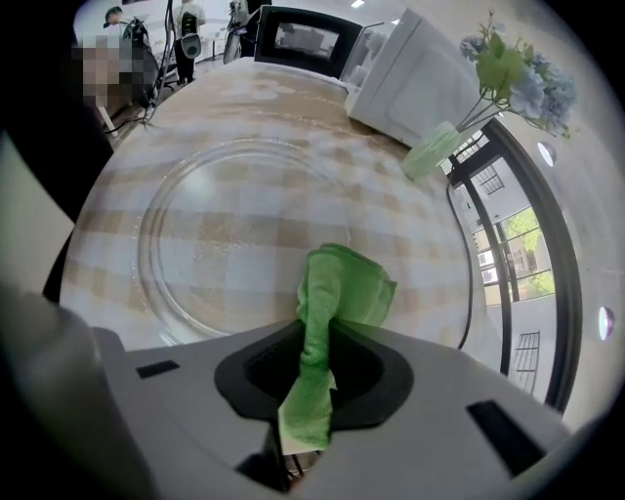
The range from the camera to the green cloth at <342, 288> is 11.1 cm.
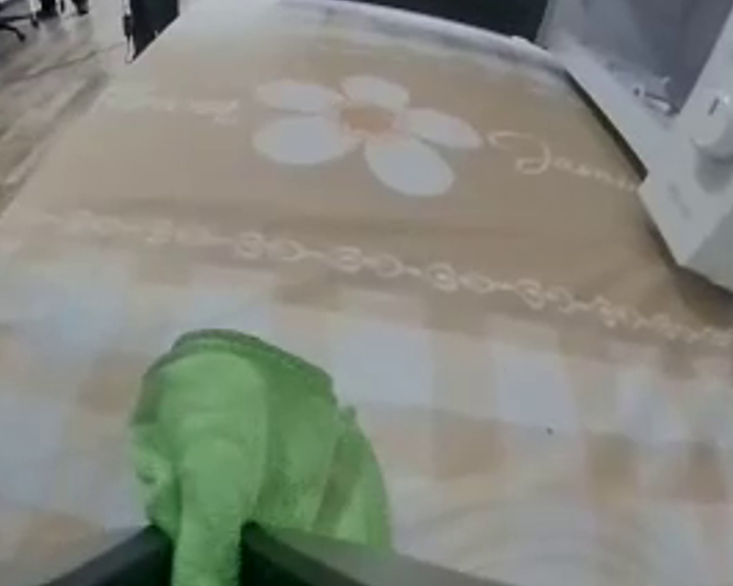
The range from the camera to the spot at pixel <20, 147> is 130.6 cm.
